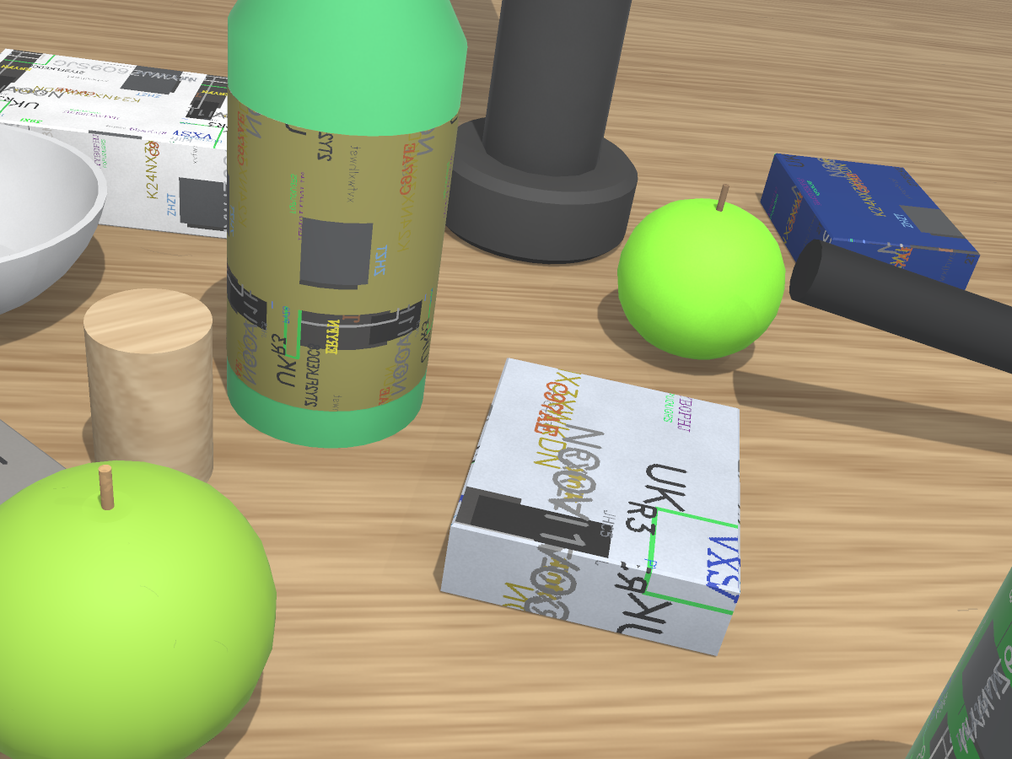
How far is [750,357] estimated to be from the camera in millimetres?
441

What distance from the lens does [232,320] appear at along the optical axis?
347mm

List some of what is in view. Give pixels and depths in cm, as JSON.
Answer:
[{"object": "cylinder", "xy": [152, 379], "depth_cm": 29.7}]

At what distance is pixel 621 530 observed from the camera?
11.92 inches

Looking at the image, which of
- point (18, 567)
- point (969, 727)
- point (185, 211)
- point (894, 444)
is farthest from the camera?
point (185, 211)

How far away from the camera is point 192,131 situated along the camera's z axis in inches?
17.49

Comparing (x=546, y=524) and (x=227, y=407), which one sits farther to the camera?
(x=227, y=407)

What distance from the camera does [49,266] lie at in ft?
1.189

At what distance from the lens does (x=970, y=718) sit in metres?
0.184

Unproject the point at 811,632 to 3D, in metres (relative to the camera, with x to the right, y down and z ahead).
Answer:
(0.089, 0.074, 0.318)

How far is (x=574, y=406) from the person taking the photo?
349 mm

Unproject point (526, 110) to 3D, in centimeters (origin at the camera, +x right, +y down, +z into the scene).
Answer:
(0.9, -11.3, 46.1)

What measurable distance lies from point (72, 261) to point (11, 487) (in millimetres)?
134

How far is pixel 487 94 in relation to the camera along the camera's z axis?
2.129 feet

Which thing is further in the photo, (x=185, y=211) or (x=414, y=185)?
(x=185, y=211)

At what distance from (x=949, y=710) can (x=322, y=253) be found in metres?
0.202

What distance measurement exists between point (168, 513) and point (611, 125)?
0.462 metres

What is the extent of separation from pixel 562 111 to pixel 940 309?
17.8 centimetres
